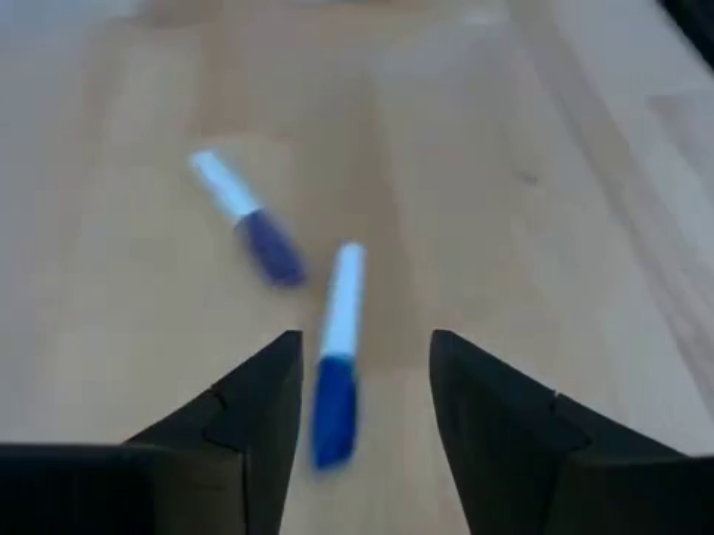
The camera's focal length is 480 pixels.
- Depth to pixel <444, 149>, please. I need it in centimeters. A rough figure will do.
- Around 24 centimeters.
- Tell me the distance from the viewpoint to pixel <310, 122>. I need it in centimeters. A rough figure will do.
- 25 centimeters from the camera.
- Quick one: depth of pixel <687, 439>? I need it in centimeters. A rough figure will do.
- 17 centimeters from the camera.
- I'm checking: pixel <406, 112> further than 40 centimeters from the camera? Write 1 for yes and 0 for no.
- 0
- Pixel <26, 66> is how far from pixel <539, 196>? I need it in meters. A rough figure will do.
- About 0.30 meters apart.
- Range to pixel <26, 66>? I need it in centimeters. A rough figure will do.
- Maybe 28 centimeters.
